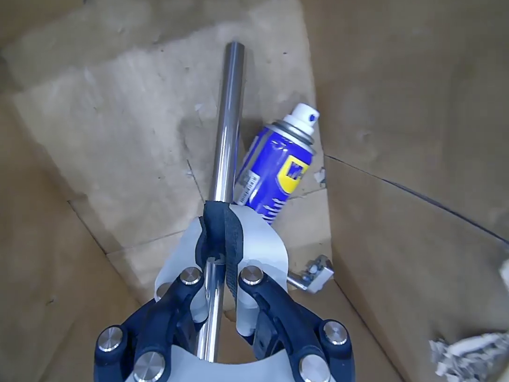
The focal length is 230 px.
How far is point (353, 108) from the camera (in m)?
0.133
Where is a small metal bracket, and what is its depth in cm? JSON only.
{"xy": [317, 271], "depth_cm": 22.6}
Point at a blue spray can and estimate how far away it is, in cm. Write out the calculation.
Pixel: (278, 167)
Opposite edges: (252, 142), (304, 173)
Span in pixels = sqrt((304 - 252)**2 + (173 - 142)**2) = 61 px
Physical span ~ 4.2 cm
Depth = focal length * physical span / span in pixels = 230 * 4.2 / 61 = 15.8 cm
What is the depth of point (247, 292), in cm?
8.0
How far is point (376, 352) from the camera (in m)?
0.178
